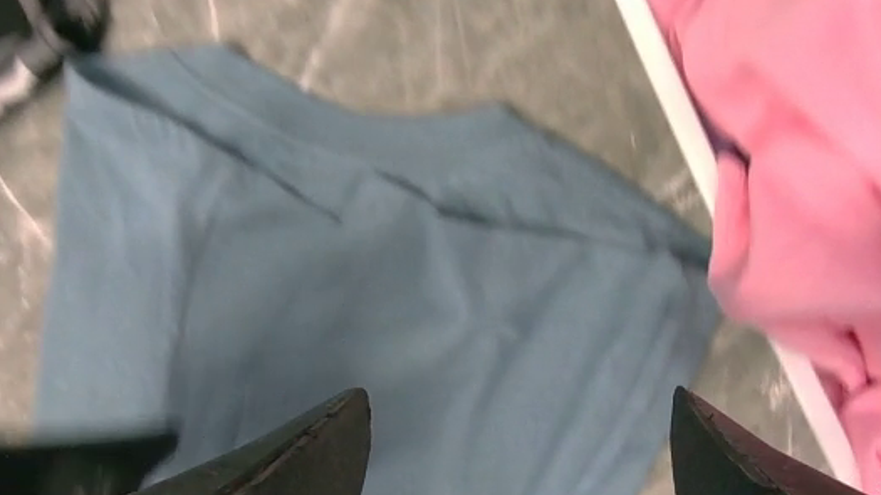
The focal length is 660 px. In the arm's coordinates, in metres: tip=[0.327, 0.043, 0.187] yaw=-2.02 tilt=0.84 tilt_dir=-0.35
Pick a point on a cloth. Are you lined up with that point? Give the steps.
Cloth: at (271, 250)
Where the gripper would land, going straight down: (573, 350)
Gap right in the picture ≈ -0.155 m
Gap up in the picture ≈ 0.050 m
Picture right, in the arm's axes = (cos(yaw), sin(yaw)) = (cos(-2.02), sin(-2.02)) = (-0.434, -0.901)
Picture up, in the arm's axes = (-sin(yaw), cos(yaw)) = (0.901, -0.434)
Move = gap right × picture right + gap up × picture up = -0.155 × (-0.434, -0.901) + 0.050 × (0.901, -0.434) = (0.112, 0.118) m
New position = tip + move = (0.327, 0.043) + (0.112, 0.118) = (0.439, 0.161) m
Distance to move = √(0.112² + 0.118²) = 0.163 m
Lined up (within 0.02 m)? 0.163 ≥ 0.02, so no
